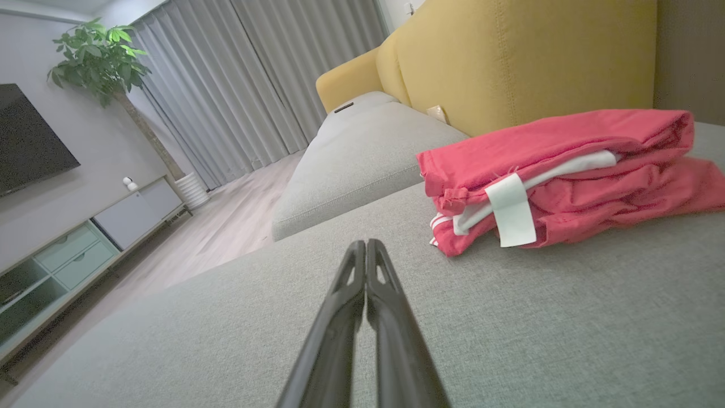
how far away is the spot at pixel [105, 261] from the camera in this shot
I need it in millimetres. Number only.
1944

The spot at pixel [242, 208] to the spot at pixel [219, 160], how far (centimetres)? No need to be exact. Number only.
192

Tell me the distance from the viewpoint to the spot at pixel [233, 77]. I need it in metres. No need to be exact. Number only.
3.37

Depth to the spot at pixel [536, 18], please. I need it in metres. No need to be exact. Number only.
0.45

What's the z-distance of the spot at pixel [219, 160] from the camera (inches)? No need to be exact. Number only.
151

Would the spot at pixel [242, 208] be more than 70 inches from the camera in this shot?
Yep

